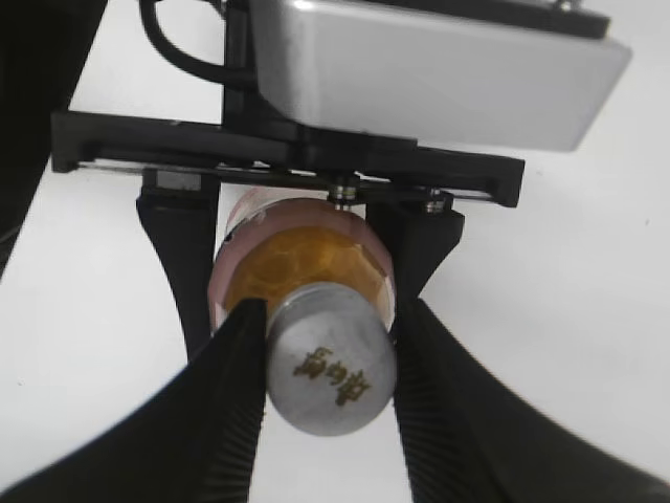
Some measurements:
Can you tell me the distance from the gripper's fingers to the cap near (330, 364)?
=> 0.4 inches
